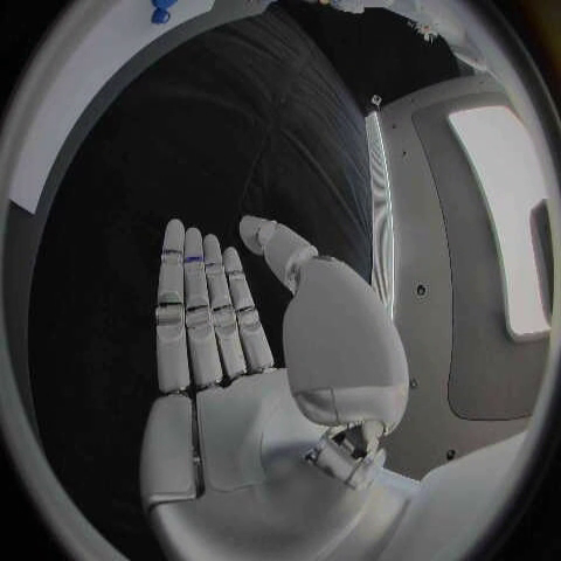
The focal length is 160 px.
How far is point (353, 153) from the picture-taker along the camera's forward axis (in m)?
1.467

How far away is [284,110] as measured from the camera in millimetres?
831

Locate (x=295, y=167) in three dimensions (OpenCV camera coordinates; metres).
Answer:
(0.116, -0.559, 0.879)

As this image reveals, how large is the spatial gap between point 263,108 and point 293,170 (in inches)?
14.63

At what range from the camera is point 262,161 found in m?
0.734

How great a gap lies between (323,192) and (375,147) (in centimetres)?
177.2

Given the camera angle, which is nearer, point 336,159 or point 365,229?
point 336,159

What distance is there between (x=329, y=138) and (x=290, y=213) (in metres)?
0.871

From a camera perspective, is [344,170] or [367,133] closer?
[344,170]

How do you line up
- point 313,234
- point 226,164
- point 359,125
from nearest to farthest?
1. point 226,164
2. point 313,234
3. point 359,125

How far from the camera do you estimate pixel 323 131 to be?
1097 mm

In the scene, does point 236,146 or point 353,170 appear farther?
point 353,170

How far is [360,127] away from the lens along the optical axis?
1.761m

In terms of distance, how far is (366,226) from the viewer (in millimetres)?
1556

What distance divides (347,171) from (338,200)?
0.425 m

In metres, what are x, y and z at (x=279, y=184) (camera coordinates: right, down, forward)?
(0.020, -0.422, 0.804)

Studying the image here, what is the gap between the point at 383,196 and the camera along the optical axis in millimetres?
1613

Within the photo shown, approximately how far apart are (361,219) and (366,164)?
0.863 m

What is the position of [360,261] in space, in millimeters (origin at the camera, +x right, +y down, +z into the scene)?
(828, -149, 1416)

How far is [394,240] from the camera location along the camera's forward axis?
1449mm

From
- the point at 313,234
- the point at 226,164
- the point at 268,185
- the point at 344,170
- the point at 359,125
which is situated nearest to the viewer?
the point at 226,164

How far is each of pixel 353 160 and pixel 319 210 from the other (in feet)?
3.273

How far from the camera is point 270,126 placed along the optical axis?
76.4cm
